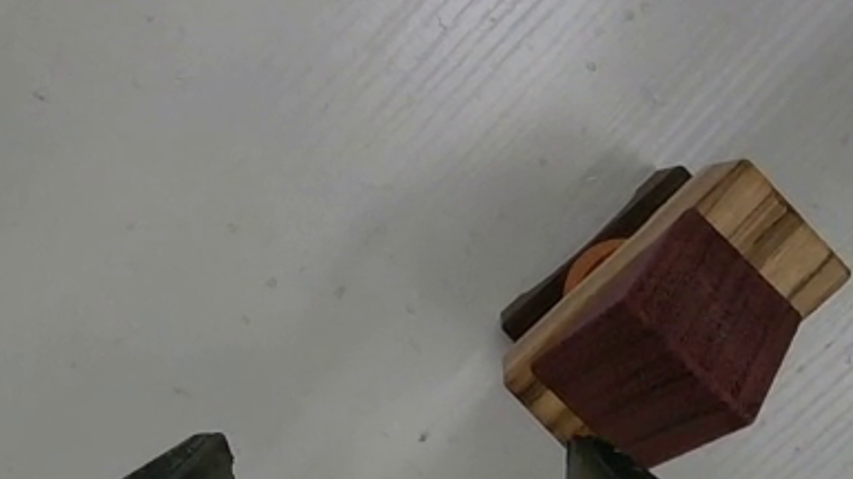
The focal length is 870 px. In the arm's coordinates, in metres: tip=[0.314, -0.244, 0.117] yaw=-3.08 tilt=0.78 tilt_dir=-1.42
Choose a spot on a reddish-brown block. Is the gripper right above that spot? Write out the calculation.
Reddish-brown block: at (667, 367)
Going straight down, the gripper lands at: (435, 373)
Gap right in the image ≈ 0.045 m
Gap up in the image ≈ 0.016 m
Image right, in the arm's axes = (cos(yaw), sin(yaw)) = (cos(-3.08), sin(-3.08)) = (-0.998, -0.062)
Image up, in the arm's axes = (-sin(yaw), cos(yaw)) = (0.062, -0.998)
Move = gap right · image right + gap up · image up = 0.045 · (-0.998, -0.062) + 0.016 · (0.062, -0.998) = (-0.044, -0.019) m
Goal = tip + move = (0.314, -0.244) + (-0.044, -0.019) = (0.270, -0.263) m
Length of the move = √((-0.044)² + (-0.019)²) = 0.048 m
Lined up (within 0.02 m)? 0.048 ≥ 0.02, so no
